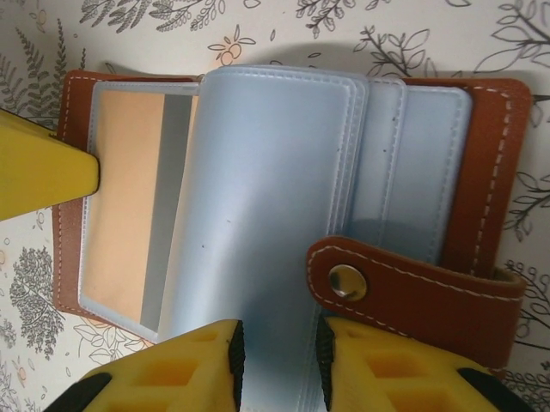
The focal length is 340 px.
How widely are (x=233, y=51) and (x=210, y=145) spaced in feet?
0.14

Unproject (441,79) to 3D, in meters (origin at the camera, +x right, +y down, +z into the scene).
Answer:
(0.039, -0.030, 0.080)

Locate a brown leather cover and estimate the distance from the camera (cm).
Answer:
(494, 172), 7.3 cm

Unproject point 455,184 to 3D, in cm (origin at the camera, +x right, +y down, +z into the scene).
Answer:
(4.0, -0.5, 7.6)

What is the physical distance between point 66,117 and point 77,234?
0.05 metres

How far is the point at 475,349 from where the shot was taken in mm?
67

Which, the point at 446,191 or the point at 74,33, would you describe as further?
the point at 74,33

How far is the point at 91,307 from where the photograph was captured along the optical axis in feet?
0.48

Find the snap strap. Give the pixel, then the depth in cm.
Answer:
(404, 287), 7.1 cm

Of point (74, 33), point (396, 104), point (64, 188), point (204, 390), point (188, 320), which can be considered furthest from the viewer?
point (74, 33)

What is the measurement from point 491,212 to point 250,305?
2.48 inches

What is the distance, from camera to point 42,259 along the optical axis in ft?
0.60

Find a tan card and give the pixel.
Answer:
[125, 202]

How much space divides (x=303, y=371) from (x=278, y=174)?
5.2 cm

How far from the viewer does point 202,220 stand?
0.310 ft

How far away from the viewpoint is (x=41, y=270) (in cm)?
18.4

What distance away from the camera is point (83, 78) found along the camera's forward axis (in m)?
0.13

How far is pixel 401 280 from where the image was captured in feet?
0.23

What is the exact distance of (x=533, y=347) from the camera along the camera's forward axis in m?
0.07

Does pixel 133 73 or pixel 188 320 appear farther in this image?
pixel 133 73
